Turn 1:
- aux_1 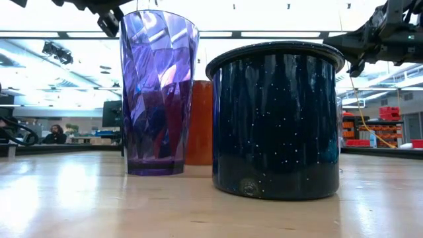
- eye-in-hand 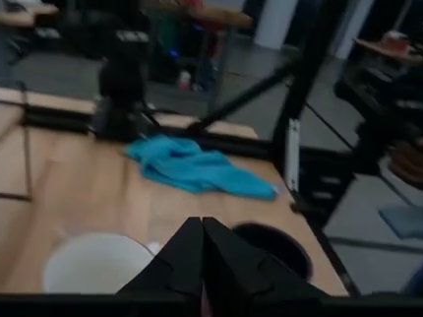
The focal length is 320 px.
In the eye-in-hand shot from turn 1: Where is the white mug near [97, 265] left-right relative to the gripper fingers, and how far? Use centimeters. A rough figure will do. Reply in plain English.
8 cm left, approximately.

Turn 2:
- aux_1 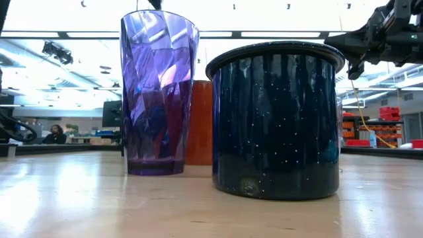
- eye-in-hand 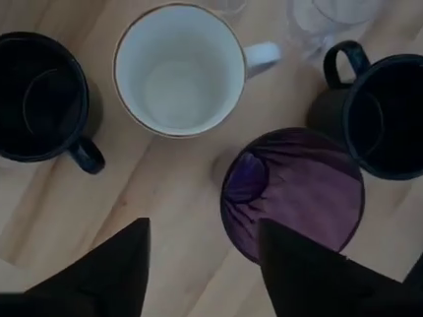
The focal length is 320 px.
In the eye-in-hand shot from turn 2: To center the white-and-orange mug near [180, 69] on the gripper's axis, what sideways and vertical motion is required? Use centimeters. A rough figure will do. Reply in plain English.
The offset is 1 cm left and 5 cm up.

